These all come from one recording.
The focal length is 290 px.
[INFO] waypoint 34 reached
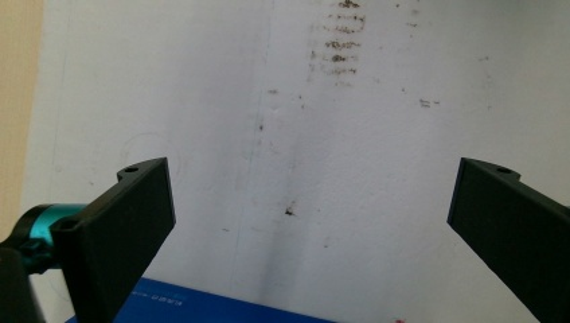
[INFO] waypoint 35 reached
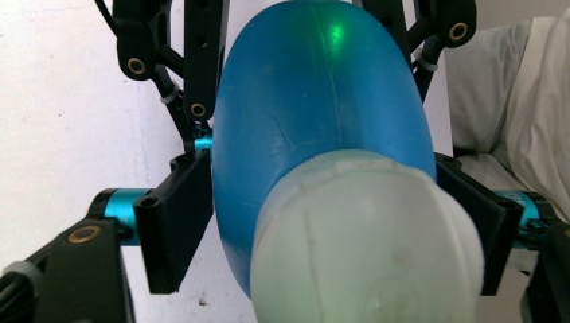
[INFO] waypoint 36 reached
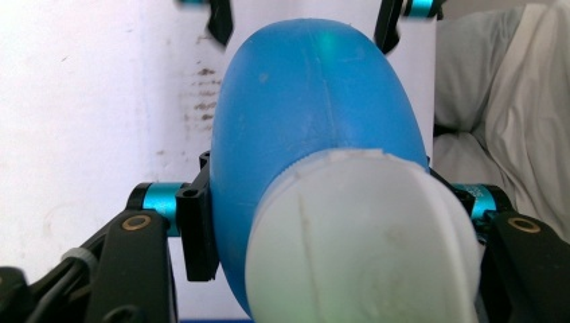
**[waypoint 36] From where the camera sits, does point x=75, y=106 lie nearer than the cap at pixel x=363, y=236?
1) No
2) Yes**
1

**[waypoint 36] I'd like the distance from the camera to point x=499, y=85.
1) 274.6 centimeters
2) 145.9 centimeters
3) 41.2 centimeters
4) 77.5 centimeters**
3

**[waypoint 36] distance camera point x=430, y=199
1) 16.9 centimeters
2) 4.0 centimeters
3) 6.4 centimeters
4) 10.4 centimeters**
3

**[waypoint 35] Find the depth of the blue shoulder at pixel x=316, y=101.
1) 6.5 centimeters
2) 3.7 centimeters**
1

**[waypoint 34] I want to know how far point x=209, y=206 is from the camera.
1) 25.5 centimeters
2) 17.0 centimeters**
1

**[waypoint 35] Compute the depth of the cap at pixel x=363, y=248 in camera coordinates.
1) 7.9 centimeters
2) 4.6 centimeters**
2

